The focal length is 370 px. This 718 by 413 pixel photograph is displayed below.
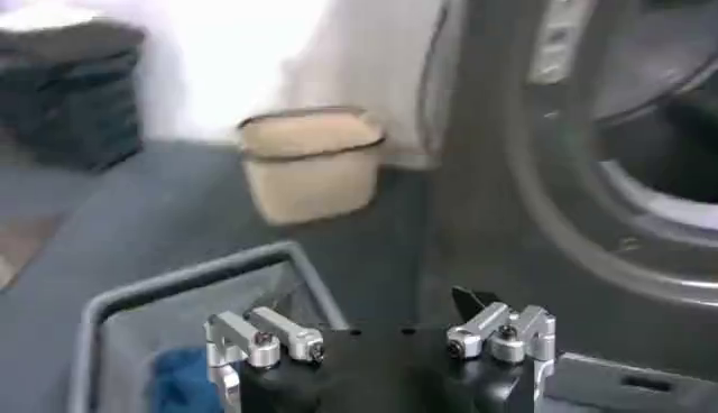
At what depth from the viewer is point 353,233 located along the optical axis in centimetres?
107.0

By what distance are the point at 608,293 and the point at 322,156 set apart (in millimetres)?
607

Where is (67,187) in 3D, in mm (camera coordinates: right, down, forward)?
(-998, -80, 1253)

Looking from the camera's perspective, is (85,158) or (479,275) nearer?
(479,275)

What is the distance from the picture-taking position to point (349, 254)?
0.99m

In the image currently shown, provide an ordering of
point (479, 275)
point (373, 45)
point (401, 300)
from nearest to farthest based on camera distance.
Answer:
1. point (479, 275)
2. point (401, 300)
3. point (373, 45)

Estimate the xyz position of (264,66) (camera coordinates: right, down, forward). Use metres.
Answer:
(-0.328, -0.494, 1.263)

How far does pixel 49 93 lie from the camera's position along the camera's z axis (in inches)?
44.61

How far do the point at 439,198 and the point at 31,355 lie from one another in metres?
0.82

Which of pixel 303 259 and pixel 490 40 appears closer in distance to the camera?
pixel 490 40

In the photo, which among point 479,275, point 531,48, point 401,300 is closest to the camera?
point 531,48

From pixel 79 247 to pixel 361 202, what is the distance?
0.79 meters

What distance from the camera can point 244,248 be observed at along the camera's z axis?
3.309 feet

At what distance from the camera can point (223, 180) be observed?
132.3 cm

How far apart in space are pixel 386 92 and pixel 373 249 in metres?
0.56

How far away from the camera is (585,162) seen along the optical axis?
0.45m

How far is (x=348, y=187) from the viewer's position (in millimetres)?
1021

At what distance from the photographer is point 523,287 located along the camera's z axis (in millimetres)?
544

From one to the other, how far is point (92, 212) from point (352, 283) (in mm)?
857

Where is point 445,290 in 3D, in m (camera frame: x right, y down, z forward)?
(0.136, 0.125, 0.586)

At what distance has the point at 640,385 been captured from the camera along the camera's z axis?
1.917 ft

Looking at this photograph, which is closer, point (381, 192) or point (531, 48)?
point (531, 48)

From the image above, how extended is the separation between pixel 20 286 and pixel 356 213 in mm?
852
